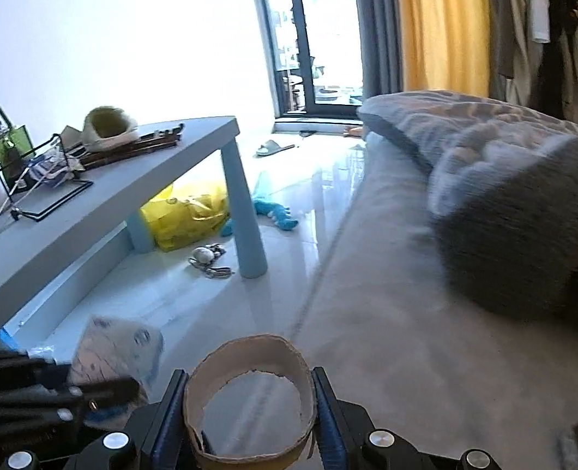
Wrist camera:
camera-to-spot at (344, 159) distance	168.3 cm
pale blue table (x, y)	(124, 196)
